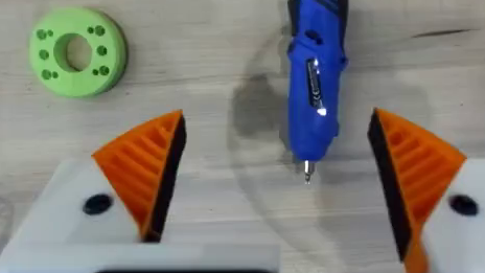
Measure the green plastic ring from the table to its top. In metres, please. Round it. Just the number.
0.02
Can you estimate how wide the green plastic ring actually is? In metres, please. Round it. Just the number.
0.09
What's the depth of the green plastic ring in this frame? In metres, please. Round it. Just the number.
0.37
